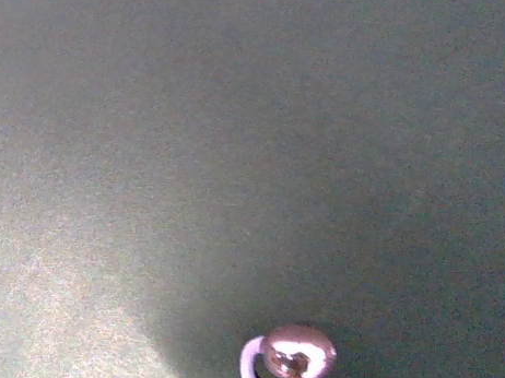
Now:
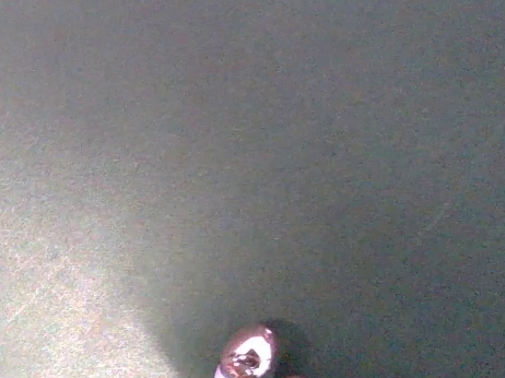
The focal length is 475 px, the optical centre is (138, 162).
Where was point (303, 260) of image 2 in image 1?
[275, 255]
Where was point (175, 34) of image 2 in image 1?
[143, 26]
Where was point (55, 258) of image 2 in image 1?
[27, 259]
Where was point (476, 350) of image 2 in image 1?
[452, 343]
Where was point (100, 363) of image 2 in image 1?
[74, 364]
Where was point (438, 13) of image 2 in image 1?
out of view
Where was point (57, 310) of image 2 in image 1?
[30, 312]
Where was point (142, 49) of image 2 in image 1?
[111, 43]
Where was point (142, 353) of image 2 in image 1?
[116, 354]
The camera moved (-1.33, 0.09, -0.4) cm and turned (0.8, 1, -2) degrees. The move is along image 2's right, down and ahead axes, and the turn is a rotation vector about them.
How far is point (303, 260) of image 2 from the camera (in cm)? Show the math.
Same point in image 1: (275, 255)
Lens distortion: small
With the camera's turn undone = (275, 255) rotated by (-0.8, -1, 2) degrees = (263, 266)
Parallax in x = 263 - 303 = -40 px
Pixels from centre = 263 - 138 = 125 px
Depth = (focal length * move right - pixels from centre * move ahead) / parallax = (475 * (-1.33) - 125 * (-0.4)) / (-40) = (-631.75 - (-50)) / (-40) = -581.75 / (-40) = 14.5 cm
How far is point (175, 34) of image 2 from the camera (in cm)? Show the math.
Same point in image 1: (143, 26)
Lens distortion: small
With the camera's turn undone = (143, 26) rotated by (-0.8, -1, 2) degrees = (139, 33)
Parallax in x = 139 - 175 = -36 px
Pixels from centre = 139 - 138 = 1 px
Depth = (focal length * move right - pixels from centre * move ahead) / parallax = (475 * (-1.33) - 1 * (-0.4)) / (-36) = (-631.75 - (-0.4)) / (-36) = -631.35 / (-36) = 17.5 cm
